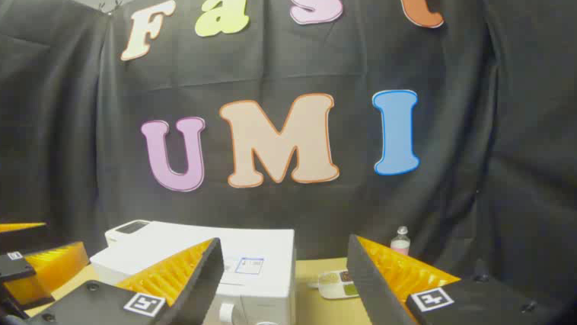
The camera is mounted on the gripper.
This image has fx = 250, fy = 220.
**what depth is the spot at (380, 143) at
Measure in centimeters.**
70.4 cm

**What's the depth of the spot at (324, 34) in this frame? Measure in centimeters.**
67.4 cm

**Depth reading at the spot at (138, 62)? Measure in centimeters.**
74.7 cm

